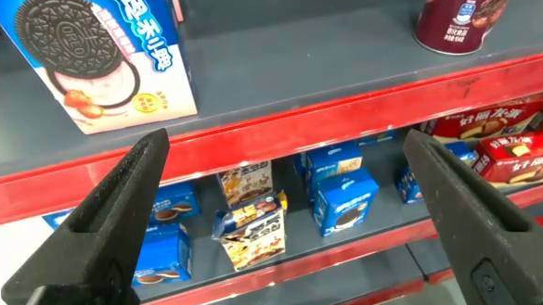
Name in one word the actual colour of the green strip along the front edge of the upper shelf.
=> Red
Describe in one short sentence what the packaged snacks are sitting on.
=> They are sitting on dark grey store-style shelves.
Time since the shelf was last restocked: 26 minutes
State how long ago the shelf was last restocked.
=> 26 minutes ago
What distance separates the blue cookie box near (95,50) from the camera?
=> It's roughly 18.8 cm from the lens.
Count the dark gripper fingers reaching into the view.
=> Two fingers
